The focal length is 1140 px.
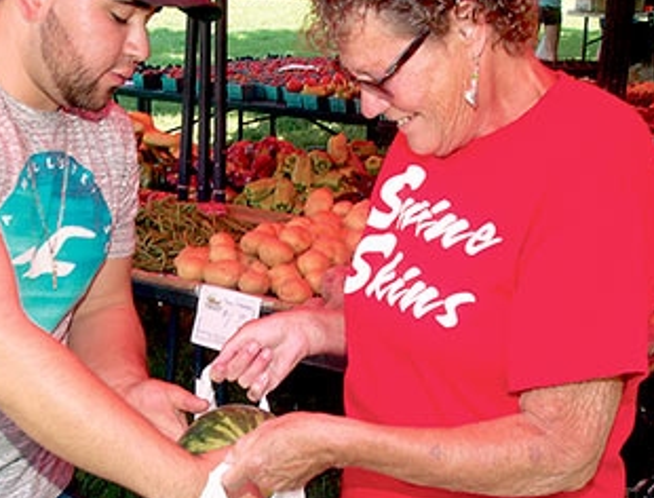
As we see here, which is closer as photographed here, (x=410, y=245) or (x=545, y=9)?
(x=410, y=245)

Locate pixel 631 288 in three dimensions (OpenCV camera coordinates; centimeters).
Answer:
(48, 6, 187)

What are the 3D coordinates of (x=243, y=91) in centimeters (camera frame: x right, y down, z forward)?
(-70, -130, 957)

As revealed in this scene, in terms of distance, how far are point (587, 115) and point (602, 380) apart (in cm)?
45

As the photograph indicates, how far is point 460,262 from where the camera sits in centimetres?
204

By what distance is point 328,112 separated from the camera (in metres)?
9.02

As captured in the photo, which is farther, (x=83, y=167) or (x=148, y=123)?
(x=148, y=123)

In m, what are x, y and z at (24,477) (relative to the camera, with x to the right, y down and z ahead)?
(-0.61, 0.46, 2.24)

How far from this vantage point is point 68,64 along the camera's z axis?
6.57 feet

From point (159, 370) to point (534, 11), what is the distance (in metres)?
5.08

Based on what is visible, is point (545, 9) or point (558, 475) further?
point (545, 9)

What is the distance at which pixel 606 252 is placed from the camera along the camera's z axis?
1.86 metres

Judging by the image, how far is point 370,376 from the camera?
2242mm

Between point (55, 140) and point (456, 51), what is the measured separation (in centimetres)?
77

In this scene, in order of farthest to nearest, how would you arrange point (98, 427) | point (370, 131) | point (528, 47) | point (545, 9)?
point (545, 9)
point (370, 131)
point (528, 47)
point (98, 427)

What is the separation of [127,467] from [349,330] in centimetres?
68

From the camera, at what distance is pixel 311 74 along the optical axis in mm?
9995

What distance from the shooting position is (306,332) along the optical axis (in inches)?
98.9

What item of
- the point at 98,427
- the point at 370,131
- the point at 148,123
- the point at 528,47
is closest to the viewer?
the point at 98,427

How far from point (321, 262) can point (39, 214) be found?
2510 mm

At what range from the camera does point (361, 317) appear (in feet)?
7.35

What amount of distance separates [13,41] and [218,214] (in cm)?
336

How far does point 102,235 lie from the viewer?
2.30 meters
